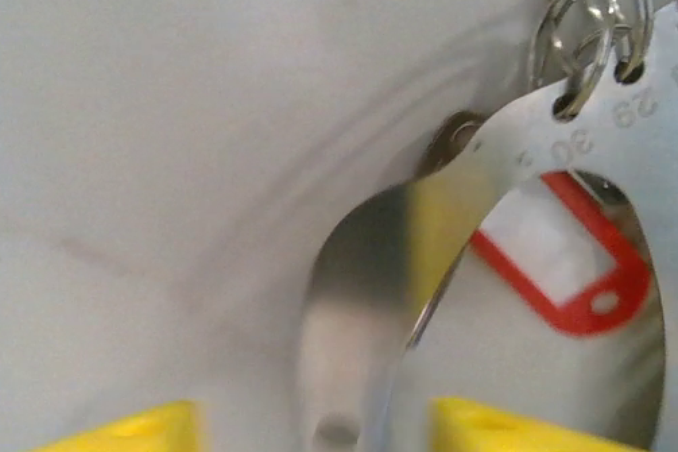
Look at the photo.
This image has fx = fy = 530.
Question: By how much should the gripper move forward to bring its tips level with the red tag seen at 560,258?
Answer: 2.6 cm

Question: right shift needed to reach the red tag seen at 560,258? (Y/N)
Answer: Y

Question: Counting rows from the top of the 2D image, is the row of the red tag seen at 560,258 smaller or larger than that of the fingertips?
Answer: smaller

